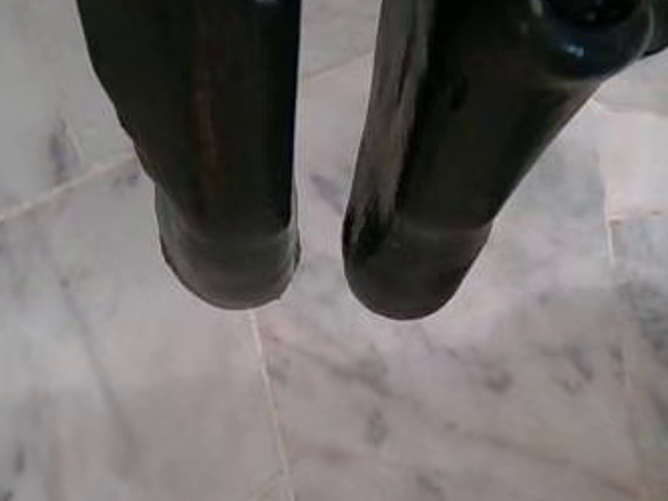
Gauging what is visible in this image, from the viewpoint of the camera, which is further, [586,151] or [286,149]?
[586,151]

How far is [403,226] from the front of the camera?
0.264ft

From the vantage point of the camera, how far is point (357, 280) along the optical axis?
0.10m

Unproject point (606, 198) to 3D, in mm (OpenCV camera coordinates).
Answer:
(227, -43, 675)

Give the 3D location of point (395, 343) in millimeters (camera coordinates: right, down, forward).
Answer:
(51, 78, 663)

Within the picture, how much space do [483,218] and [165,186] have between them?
0.097ft

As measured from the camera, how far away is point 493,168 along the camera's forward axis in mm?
67

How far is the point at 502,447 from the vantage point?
2.245 feet

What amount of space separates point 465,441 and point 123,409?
0.954ft

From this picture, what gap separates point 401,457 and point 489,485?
85mm

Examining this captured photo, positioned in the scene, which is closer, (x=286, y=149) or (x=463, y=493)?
(x=286, y=149)

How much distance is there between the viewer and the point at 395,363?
0.67 metres

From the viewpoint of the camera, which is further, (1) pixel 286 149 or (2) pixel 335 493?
(2) pixel 335 493

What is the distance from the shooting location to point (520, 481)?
69.0cm

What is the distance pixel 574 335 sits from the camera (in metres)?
0.68

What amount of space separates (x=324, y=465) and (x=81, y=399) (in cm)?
21.0

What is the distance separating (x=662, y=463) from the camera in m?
0.71

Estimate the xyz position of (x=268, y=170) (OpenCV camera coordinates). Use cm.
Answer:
(-0.6, -0.7, 6.9)

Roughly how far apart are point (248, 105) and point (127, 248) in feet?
1.94

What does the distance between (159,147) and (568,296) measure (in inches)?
25.57

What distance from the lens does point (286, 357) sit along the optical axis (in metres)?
0.65
